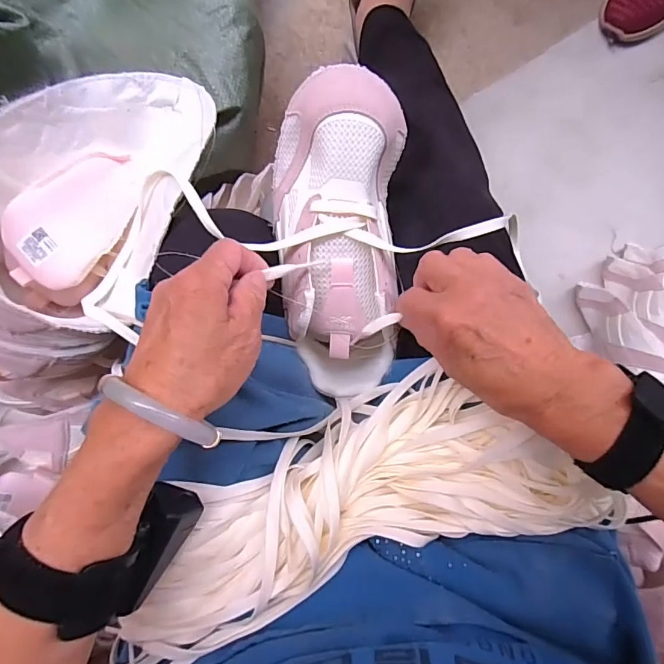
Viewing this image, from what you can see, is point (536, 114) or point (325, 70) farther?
point (536, 114)

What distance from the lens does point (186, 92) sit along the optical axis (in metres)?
0.367

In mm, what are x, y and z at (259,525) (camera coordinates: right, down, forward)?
(-48, 129, 313)

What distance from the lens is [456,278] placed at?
0.881ft

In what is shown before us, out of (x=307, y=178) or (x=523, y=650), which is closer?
(x=523, y=650)

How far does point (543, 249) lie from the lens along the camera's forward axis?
0.645m

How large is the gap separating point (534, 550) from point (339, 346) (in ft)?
0.633

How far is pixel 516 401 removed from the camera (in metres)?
0.251

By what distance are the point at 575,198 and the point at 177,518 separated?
0.660 m

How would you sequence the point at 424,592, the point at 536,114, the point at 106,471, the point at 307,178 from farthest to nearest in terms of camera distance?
1. the point at 536,114
2. the point at 307,178
3. the point at 424,592
4. the point at 106,471

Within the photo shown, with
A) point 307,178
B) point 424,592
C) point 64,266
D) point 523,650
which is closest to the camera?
point 523,650

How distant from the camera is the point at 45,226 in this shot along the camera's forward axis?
1.193 ft

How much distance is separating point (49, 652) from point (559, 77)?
799 millimetres

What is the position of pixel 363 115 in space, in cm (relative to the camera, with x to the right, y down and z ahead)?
(2.1, -14.5, 29.4)

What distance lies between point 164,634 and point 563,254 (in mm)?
641

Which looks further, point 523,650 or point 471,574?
point 471,574

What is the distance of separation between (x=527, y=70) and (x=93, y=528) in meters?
0.735

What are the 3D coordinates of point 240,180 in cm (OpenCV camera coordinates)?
(-11.3, -19.1, 56.2)

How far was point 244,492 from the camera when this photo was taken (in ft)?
1.060

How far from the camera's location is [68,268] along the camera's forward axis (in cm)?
36.0

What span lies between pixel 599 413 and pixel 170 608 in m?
0.292

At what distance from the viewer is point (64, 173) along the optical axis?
0.370 meters

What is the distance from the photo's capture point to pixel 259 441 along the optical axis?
328mm
